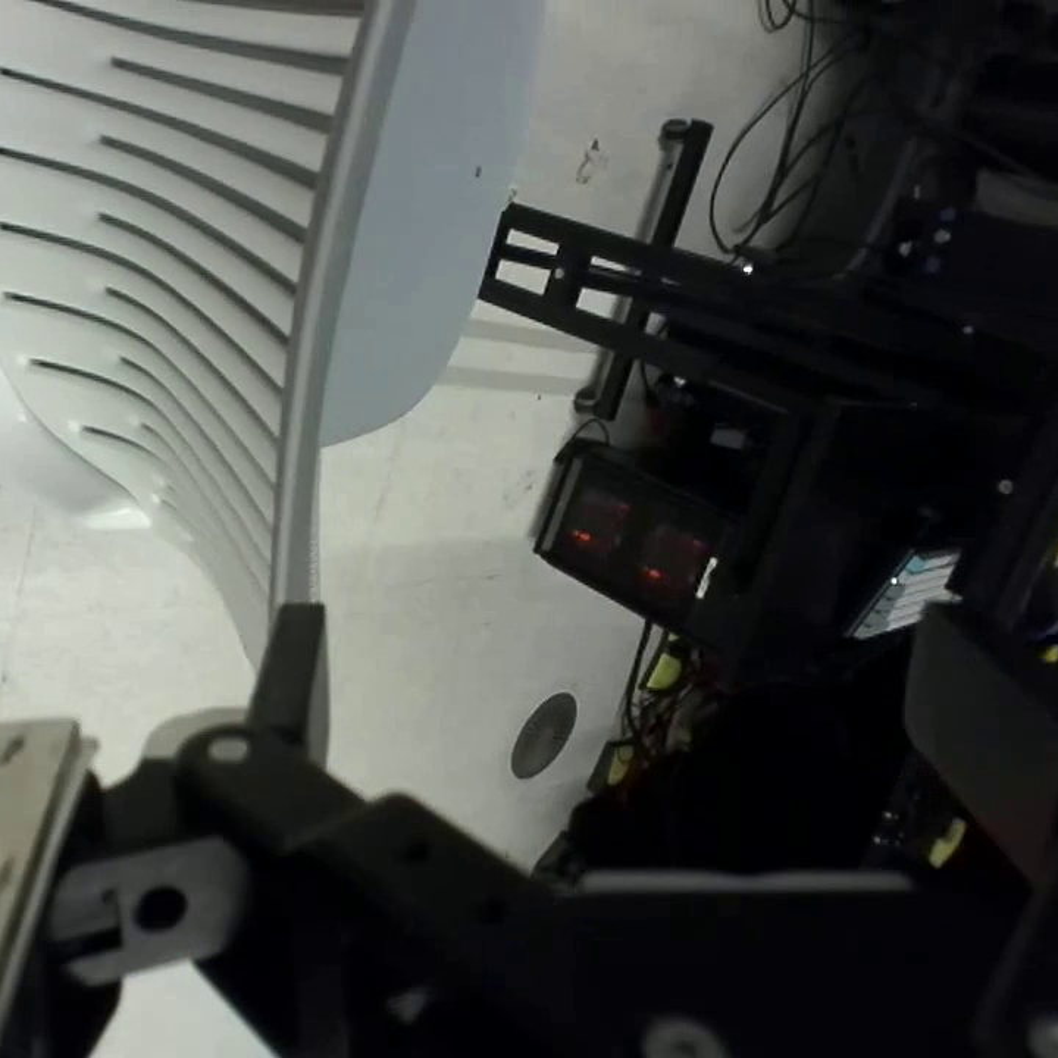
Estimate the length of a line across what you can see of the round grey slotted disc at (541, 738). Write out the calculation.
Actual size: about 22.4 cm
Endpoints: (518, 778), (569, 693)
Size in pixels = sqrt((569 - 518)^2 + (778 - 693)^2) = 99 px
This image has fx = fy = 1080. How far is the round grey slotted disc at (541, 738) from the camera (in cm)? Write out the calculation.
Depth = focal length * actual size / size in pixels = 1080 * 22.4 / 99 = 244.4 cm
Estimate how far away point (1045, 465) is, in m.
0.96
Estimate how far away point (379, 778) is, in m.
2.07
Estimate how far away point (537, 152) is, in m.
1.67
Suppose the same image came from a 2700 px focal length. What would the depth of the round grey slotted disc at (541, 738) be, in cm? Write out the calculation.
Depth = focal length * actual size / size in pixels = 2700 * 22.4 / 99 = 610.9 cm
